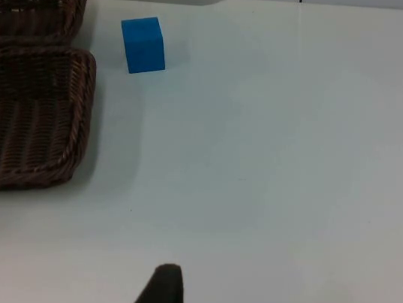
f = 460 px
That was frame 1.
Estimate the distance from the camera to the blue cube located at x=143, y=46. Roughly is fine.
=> 586 millimeters
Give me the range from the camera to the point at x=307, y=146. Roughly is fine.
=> 529 millimeters
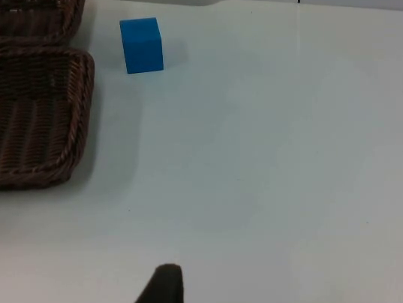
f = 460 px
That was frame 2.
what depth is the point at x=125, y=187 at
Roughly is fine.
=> 486 millimeters
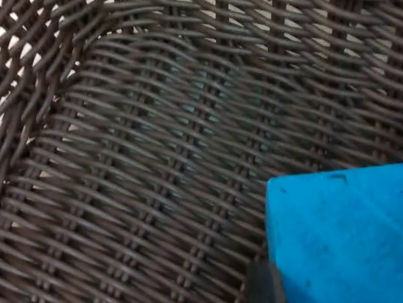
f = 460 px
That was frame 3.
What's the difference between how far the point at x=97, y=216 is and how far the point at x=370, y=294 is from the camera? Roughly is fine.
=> 66 millimeters
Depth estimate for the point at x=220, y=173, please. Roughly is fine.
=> 169 millimeters
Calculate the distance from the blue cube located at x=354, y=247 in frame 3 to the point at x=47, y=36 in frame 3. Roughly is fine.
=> 140 millimeters
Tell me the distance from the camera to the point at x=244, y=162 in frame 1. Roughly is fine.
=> 510 millimeters
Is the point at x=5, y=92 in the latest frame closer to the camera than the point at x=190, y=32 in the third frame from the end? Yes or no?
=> yes
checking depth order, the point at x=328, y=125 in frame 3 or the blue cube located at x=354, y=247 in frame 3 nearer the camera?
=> the blue cube located at x=354, y=247 in frame 3
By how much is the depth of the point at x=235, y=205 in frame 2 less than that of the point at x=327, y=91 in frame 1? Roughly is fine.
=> 124 millimeters
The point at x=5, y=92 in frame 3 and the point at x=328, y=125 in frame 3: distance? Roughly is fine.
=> 121 millimeters
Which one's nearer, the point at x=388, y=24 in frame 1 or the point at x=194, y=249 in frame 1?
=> the point at x=194, y=249 in frame 1
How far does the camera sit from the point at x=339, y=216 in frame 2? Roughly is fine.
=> 464 millimeters
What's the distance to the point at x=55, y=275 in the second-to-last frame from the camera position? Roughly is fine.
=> 416 millimeters
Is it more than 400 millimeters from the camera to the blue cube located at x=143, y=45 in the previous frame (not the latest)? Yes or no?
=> yes
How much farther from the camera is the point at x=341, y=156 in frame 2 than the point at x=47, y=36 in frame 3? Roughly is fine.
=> 337 millimeters
